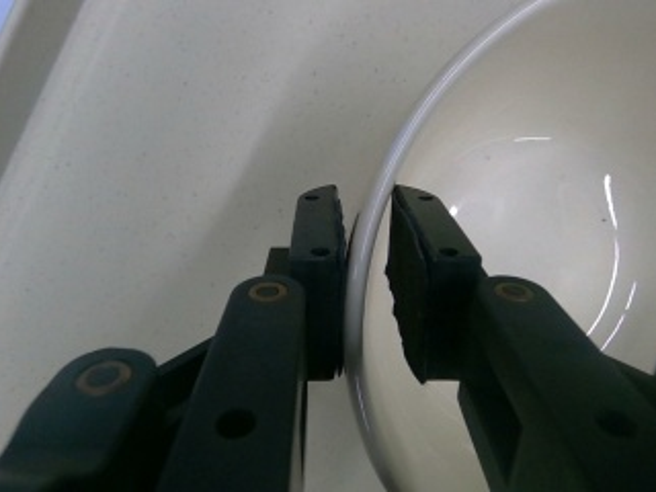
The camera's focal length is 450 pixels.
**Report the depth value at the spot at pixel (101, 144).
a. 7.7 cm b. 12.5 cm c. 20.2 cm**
b. 12.5 cm

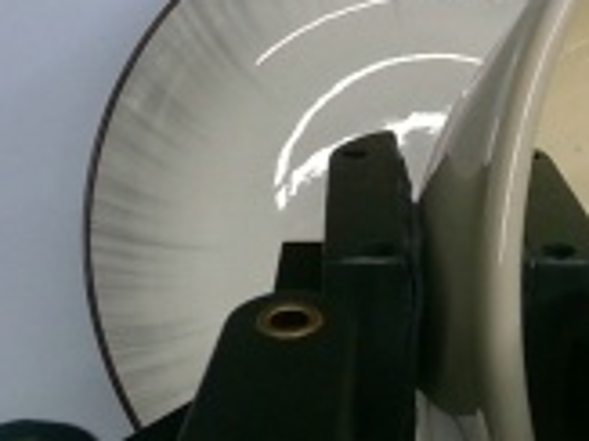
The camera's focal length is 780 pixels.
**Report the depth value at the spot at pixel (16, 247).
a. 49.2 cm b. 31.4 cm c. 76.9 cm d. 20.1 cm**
d. 20.1 cm

